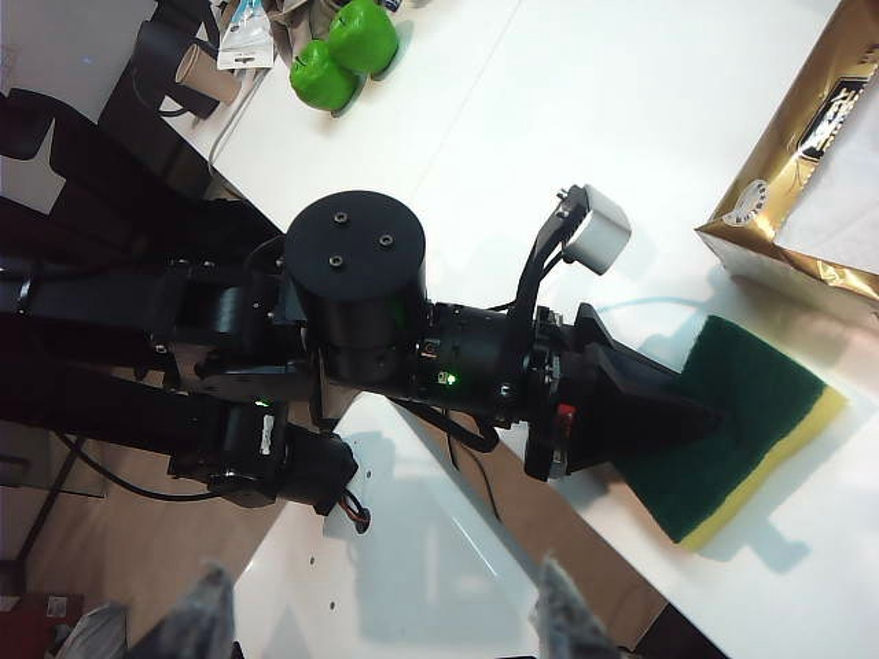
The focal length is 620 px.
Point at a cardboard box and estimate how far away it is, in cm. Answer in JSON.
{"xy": [771, 195], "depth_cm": 28.4}
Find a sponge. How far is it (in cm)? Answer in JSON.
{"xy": [694, 483], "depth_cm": 30.5}
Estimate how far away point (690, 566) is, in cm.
32.0
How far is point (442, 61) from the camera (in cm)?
67.6
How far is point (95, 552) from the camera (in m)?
3.222
